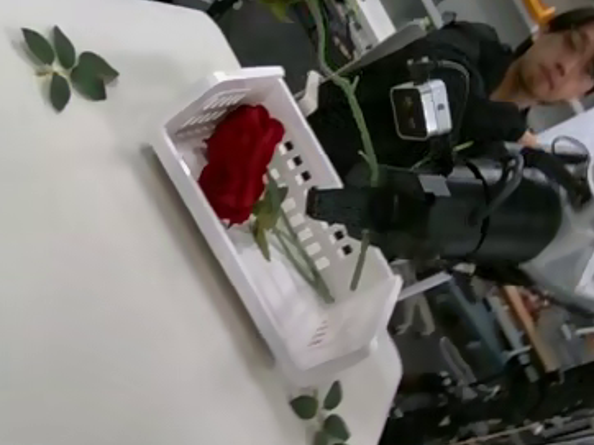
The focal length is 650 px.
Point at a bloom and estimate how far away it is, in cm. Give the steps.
Position in the image: (238, 155)
Endpoints: (207, 150), (264, 171)
Apparent size = √((264 - 207)² + (171 - 150)²) = 61 px
Physical size ≈ 8.0 cm
Depth = focal length · physical size / apparent size = 650 · 8.0 / 61 = 85.2 cm
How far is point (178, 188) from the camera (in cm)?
74.1
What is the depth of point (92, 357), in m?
0.535
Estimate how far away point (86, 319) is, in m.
0.549
